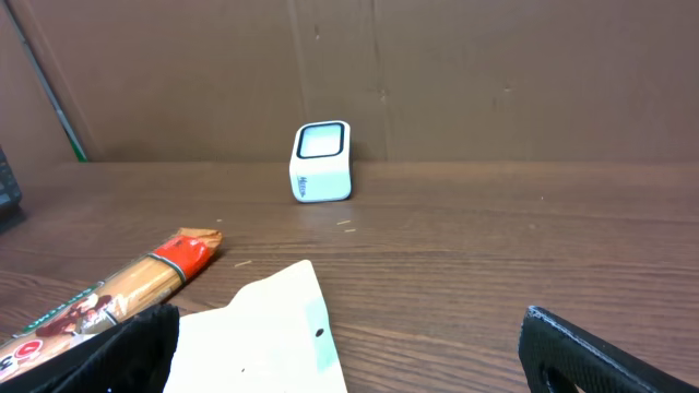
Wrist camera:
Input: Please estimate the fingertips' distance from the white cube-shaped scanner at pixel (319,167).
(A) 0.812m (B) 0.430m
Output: (B)
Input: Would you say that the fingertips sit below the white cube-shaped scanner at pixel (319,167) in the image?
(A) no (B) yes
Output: (B)
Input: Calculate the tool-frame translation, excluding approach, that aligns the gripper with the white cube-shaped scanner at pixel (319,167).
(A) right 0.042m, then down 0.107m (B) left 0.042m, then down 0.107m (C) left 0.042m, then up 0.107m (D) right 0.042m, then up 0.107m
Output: (B)
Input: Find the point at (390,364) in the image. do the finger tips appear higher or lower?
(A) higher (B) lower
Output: (A)
